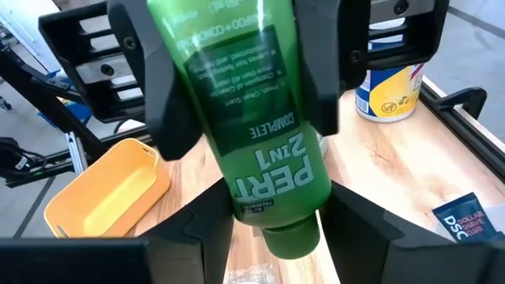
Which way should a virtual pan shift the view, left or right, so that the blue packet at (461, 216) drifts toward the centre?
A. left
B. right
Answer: B
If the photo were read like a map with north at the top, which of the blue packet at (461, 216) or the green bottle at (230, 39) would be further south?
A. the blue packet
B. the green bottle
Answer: A
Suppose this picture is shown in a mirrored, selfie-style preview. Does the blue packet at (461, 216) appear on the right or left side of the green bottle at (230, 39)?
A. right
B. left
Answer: B
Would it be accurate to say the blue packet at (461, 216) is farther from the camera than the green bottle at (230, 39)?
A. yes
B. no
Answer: A
